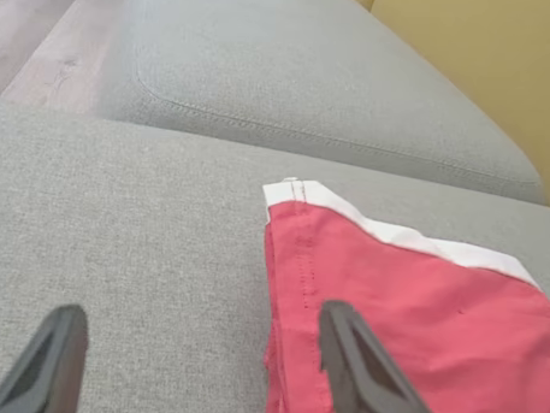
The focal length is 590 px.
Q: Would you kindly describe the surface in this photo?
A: The surface is covered in grey woven upholstery, like a sofa or cushioned seat.
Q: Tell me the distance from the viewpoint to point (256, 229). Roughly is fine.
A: 36 cm
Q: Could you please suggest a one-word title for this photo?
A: Fabric
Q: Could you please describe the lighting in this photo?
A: Bright, soft and even
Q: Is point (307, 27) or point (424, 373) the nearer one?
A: Point (424, 373)
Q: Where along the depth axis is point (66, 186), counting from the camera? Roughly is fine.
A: 34 cm
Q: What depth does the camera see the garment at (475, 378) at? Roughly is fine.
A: 23 cm
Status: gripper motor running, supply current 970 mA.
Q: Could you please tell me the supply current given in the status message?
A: 970 mA
